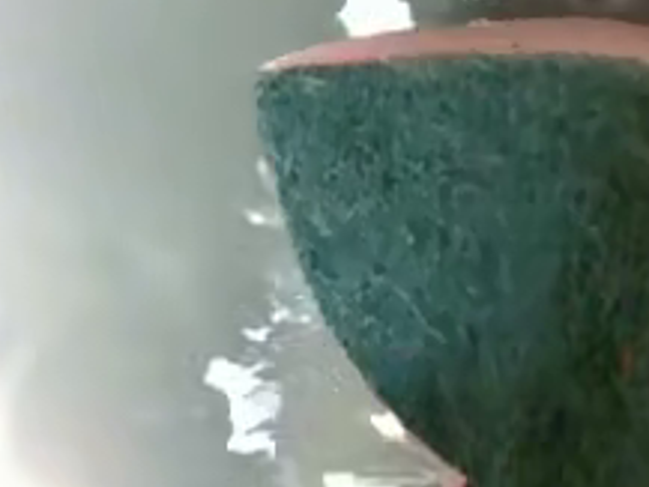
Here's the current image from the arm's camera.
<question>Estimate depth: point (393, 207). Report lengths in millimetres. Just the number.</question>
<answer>81</answer>
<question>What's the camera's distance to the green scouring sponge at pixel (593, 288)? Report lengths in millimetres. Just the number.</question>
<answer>73</answer>
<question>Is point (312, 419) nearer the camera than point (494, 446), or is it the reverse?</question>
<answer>point (494, 446)</answer>
